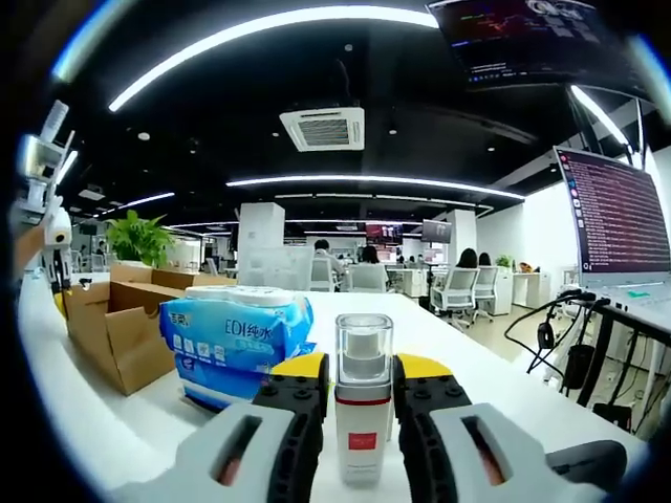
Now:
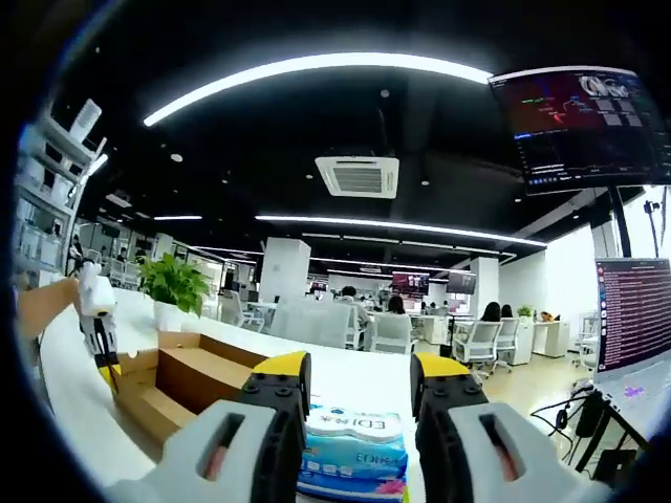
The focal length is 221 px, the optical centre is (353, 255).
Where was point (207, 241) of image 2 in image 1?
[182, 218]
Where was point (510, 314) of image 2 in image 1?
[488, 263]
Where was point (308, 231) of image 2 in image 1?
[280, 192]
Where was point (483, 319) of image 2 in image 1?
[460, 265]
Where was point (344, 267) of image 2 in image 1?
[320, 227]
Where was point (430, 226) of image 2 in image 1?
[402, 178]
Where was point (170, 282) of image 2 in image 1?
[134, 239]
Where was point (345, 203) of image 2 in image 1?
[314, 160]
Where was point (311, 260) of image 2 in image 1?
[287, 223]
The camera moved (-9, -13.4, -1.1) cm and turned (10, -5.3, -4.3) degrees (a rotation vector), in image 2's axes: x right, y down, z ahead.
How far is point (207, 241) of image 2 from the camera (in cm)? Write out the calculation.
Same point in image 1: (182, 218)
Lens distortion: too large to triangulate
Estimated depth ≈ 474.4 cm
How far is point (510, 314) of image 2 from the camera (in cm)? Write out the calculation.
Same point in image 1: (488, 263)
Lens distortion: too large to triangulate
Estimated depth ≈ 267.9 cm
